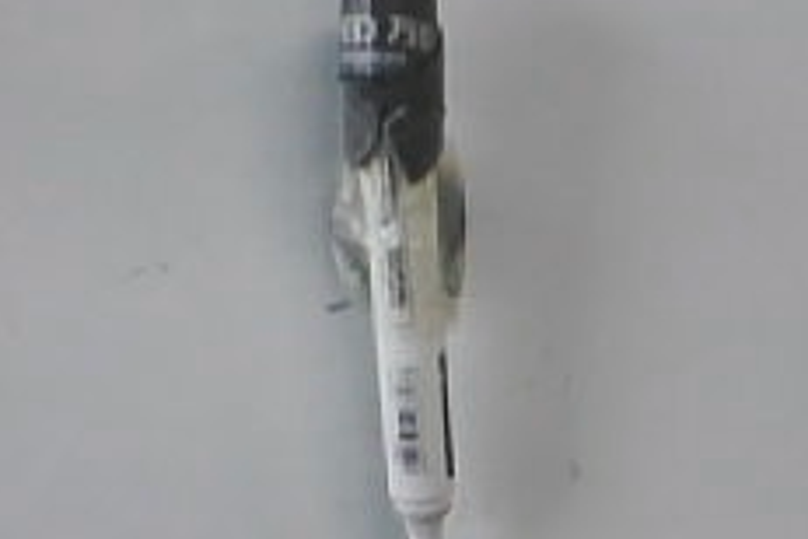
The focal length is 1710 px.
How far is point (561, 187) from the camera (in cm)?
37.9
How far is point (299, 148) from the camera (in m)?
0.372
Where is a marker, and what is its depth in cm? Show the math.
Position in the image: (400, 218)
Opposite edges: (348, 278), (459, 278)
Size in the image = 459 - 348 = 111 px
Real size ~ 2.4 cm
Distance from the camera = focal length * real size / size in the image = 1710 * 2.4 / 111 = 37.0 cm
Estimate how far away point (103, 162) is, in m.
0.368
